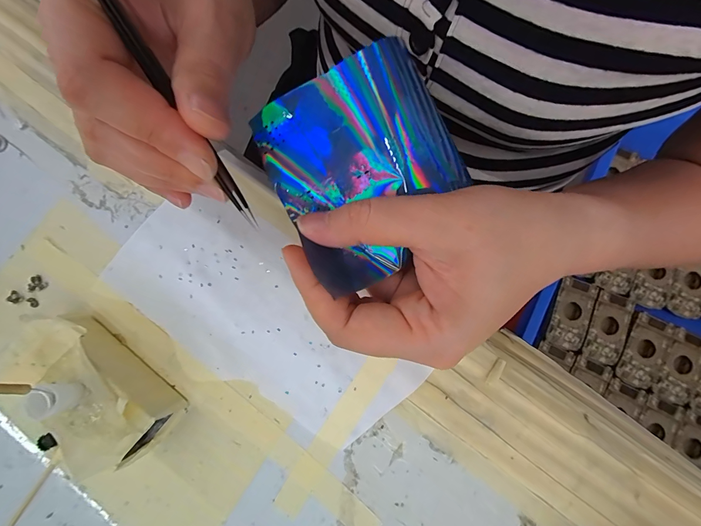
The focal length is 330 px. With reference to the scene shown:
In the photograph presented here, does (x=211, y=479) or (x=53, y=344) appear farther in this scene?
(x=211, y=479)

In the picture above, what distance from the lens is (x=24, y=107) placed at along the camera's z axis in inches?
8.21

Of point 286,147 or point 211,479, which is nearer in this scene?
point 286,147

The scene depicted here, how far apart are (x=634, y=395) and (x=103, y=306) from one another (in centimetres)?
60.4

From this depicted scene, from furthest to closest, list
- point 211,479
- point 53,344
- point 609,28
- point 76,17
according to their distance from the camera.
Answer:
point 211,479, point 53,344, point 609,28, point 76,17

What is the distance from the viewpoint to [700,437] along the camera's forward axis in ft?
1.44

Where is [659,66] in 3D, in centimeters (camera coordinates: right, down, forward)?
(12.7, -8.1, 13.7)

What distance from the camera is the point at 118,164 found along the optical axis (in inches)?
5.17

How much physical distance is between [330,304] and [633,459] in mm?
190

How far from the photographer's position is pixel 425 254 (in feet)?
0.44

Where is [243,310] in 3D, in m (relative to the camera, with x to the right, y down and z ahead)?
(-0.062, 0.028, 0.194)

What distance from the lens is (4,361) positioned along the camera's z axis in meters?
0.16

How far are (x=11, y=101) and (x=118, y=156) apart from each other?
6.48 inches

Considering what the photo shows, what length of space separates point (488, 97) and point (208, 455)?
0.25 m

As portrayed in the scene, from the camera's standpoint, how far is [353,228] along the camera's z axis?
137 millimetres

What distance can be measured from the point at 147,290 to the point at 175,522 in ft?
0.42

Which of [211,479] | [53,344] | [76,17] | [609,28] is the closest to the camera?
[76,17]

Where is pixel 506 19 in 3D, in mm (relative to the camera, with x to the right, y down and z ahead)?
(72, -112, 153)

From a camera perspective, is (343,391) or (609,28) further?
(343,391)

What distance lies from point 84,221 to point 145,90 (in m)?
0.14

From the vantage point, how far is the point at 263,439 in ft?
0.61

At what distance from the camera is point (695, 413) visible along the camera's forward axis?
44.0 cm

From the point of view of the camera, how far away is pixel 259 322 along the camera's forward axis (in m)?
0.19
